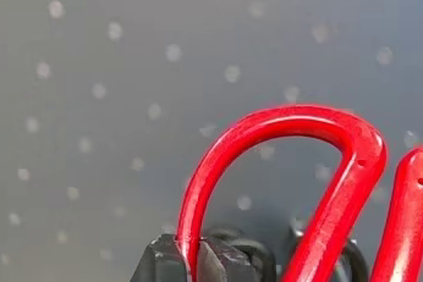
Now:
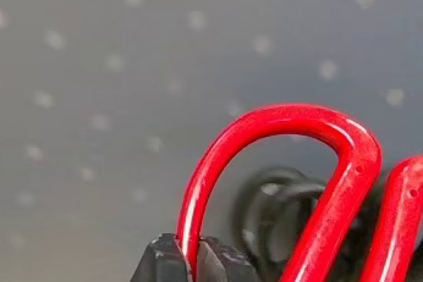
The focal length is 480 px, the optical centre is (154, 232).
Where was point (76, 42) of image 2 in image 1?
[50, 125]
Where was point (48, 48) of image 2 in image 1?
[25, 130]
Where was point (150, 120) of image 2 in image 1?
[117, 191]
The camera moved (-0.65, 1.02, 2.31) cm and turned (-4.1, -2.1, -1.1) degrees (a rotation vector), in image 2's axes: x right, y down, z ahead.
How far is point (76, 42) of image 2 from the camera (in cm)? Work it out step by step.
In image 1: (50, 125)
Lens distortion: small
Without the rotation = (50, 125) rotated by (4.1, 2.1, 1.1) degrees = (69, 87)
Parallax in y = 87 - 42 = 45 px
Pixels from centre = 87 - 232 = -145 px
Depth = (focal length * move down - pixels from centre * move ahead) / parallax = (480 * 1.02 - (-145) * 2.31) / 45 = (489.6 - (-334.95)) / 45 = 824.55 / 45 = 18.3 cm
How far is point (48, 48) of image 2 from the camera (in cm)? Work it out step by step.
In image 1: (25, 130)
Lens distortion: small
Without the rotation = (25, 130) rotated by (4.1, 2.1, 1.1) degrees = (44, 92)
Parallax in y = 92 - 48 = 44 px
Pixels from centre = 92 - 232 = -140 px
Depth = (focal length * move down - pixels from centre * move ahead) / parallax = (480 * 1.02 - (-140) * 2.31) / 44 = (489.6 - (-323.4)) / 44 = 813 / 44 = 18.5 cm
